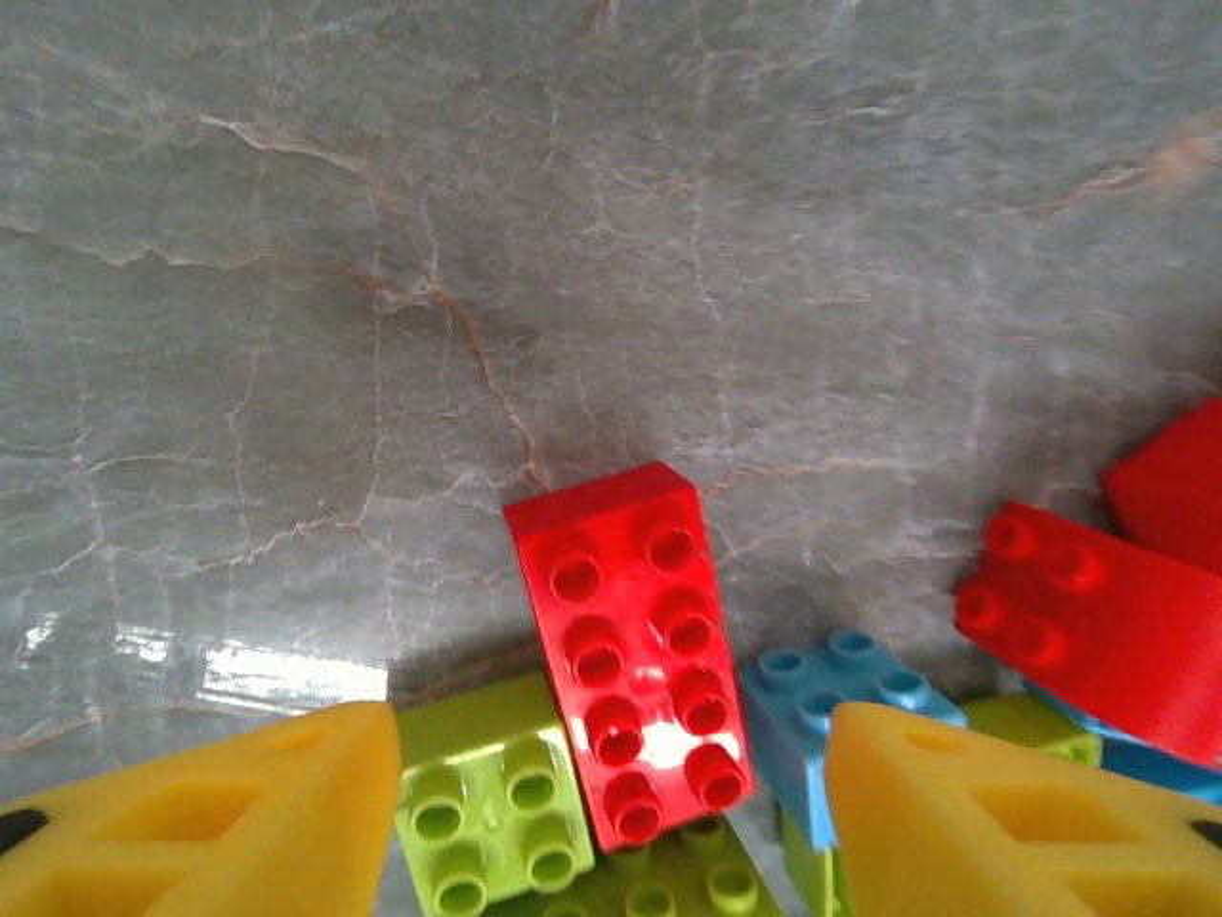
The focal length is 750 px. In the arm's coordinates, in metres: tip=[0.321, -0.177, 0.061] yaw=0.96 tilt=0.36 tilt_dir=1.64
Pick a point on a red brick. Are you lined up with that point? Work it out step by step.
Red brick: at (627, 654)
Where the gripper would land: (558, 630)
Error right in the picture ≈ 0.012 m
Error up in the picture ≈ -0.006 m
Picture right, in the arm's axes = (cos(yaw), sin(yaw)) = (cos(0.96), sin(0.96)) = (0.574, 0.819)
Picture up, in the arm's axes = (-sin(yaw), cos(yaw)) = (-0.819, 0.574)
Move = error right × picture right + error up × picture up = 0.012 × (0.574, 0.819) + (-0.006) × (-0.819, 0.574) = (0.012, 0.006) m
Target = tip + move = (0.321, -0.177) + (0.012, 0.006) = (0.333, -0.171) m
Length of the move = √(0.012² + 0.006²) = 0.013 m
Lined up (within 0.02 m)? 0.013 < 0.02, so yes
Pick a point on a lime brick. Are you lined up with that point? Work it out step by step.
Lime brick: at (487, 793)
Where the gripper would land: (558, 630)
Error right in the picture ≈ -0.012 m
Error up in the picture ≈ -0.029 m
Picture right, in the arm's axes = (cos(yaw), sin(yaw)) = (cos(0.96), sin(0.96)) = (0.574, 0.819)
Picture up, in the arm's axes = (-sin(yaw), cos(yaw)) = (-0.819, 0.574)
Move = error right × picture right + error up × picture up = -0.012 × (0.574, 0.819) + (-0.029) × (-0.819, 0.574) = (0.017, -0.026) m
Target = tip + move = (0.321, -0.177) + (0.017, -0.026) = (0.338, -0.203) m
Length of the move = √(0.017² + (-0.026)²) = 0.031 m
Lined up (within 0.02 m)? 0.031 ≥ 0.02, so no
